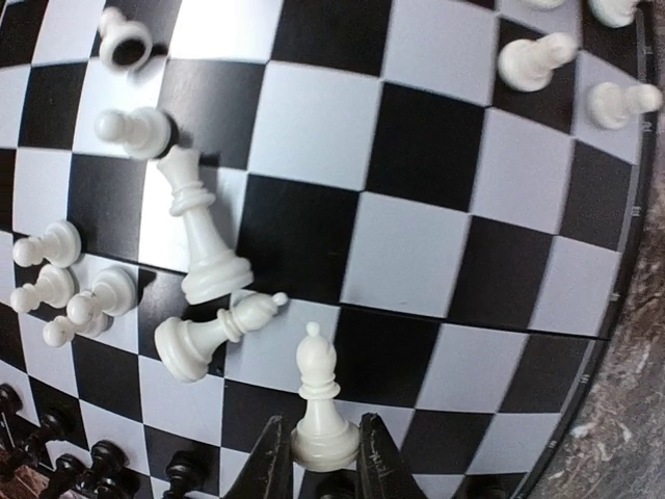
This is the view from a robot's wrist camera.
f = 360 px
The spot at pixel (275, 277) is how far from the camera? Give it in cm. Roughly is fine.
10

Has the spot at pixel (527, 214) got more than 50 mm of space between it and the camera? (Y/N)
Y

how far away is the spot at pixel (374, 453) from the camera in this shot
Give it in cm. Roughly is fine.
7

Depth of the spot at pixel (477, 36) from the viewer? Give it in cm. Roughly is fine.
8

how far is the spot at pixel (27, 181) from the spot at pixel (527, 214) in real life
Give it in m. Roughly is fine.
0.17

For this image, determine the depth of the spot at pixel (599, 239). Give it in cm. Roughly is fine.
9

